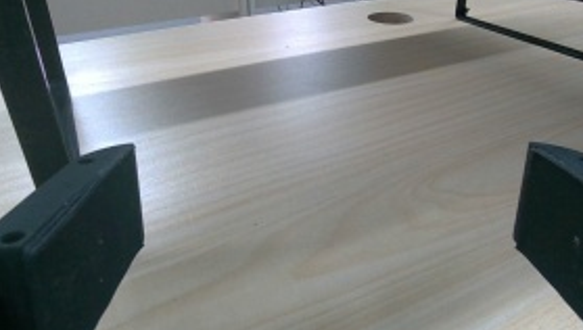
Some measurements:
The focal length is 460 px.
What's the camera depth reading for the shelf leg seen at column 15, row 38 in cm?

Its depth is about 10.3 cm.

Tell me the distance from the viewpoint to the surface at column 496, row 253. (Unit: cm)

Estimated at 14.4 cm.

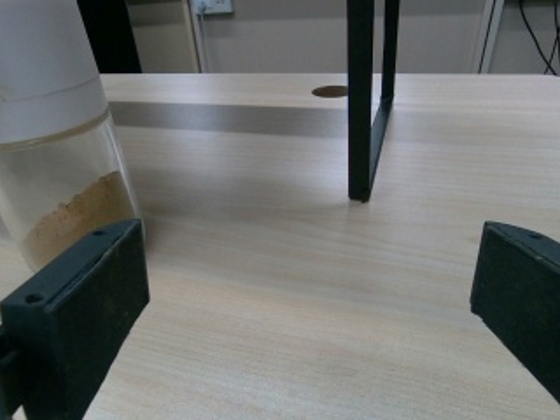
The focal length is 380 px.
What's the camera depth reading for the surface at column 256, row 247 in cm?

Its depth is about 26.5 cm.

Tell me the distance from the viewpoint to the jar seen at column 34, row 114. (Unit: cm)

Estimated at 18.9 cm.

